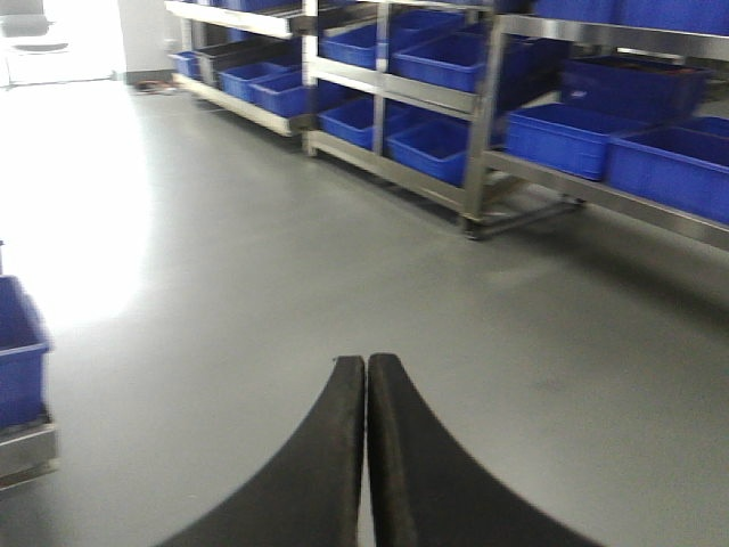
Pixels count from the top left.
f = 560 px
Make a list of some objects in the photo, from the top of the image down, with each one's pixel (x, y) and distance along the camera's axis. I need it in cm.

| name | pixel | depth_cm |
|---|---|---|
| blue plastic bin | [457, 60] | 267.0 |
| metal shelving rack | [384, 86] | 270.5 |
| blue plastic bin | [637, 89] | 216.1 |
| blue plastic bin | [284, 95] | 330.6 |
| blue plastic bin | [352, 122] | 323.5 |
| blue plastic bin | [568, 139] | 202.2 |
| blue plastic bin | [436, 148] | 287.6 |
| blue plastic bin | [686, 170] | 173.9 |
| metal shelving rack | [714, 234] | 168.3 |
| metal shelving rack | [29, 452] | 120.1 |

